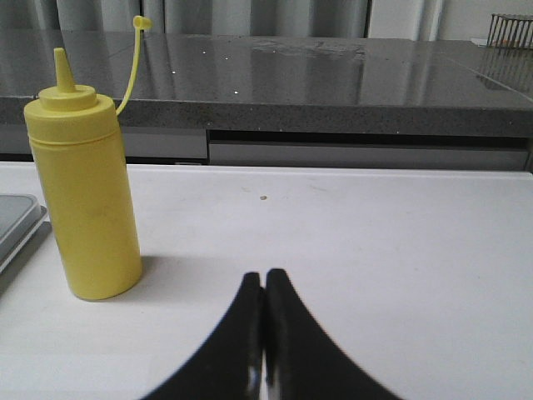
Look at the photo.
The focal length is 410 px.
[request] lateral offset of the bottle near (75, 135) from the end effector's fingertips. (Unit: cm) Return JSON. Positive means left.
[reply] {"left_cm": 13.4}
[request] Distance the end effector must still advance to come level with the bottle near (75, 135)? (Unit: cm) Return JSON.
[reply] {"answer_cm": 18.0}
